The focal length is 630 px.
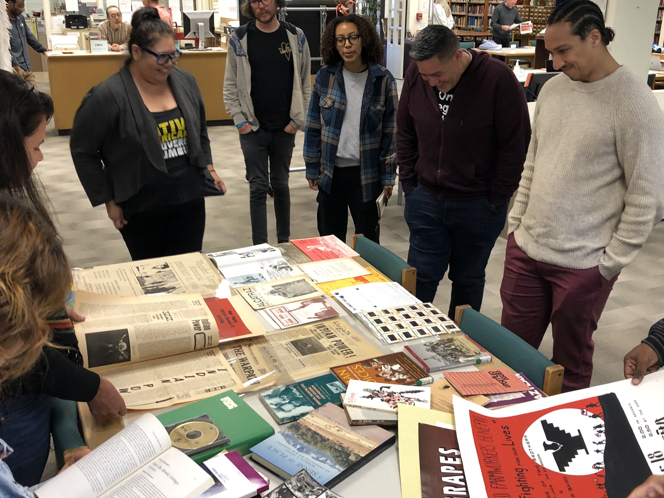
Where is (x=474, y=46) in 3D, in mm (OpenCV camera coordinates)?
(2217, -3164, 9693)

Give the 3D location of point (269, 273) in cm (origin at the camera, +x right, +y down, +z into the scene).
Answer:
(-22, 9, 220)

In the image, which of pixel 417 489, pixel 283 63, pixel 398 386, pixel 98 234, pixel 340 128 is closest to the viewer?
pixel 417 489

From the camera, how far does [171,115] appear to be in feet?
8.40

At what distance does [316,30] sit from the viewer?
20.3 ft

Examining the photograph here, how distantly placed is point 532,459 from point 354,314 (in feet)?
2.57

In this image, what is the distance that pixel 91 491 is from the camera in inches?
42.8

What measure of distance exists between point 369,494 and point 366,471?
0.06m

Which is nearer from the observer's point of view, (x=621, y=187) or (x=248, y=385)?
(x=248, y=385)

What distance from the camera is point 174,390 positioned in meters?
1.51

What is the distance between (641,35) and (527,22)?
5.84 meters

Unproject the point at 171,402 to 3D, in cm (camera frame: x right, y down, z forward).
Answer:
(-37, 35, 146)

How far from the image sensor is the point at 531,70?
6.18 m

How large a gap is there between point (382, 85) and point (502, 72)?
0.77 meters

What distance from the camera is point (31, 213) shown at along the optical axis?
82 centimetres

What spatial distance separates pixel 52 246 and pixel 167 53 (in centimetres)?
182

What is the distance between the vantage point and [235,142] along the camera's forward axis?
7565mm

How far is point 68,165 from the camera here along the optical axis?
21.5ft

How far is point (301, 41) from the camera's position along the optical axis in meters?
3.85

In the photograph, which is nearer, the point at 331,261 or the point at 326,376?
the point at 326,376

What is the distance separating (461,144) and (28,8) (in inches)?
482

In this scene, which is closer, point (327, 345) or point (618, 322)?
point (327, 345)

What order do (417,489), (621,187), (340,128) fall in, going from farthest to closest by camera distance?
1. (340,128)
2. (621,187)
3. (417,489)
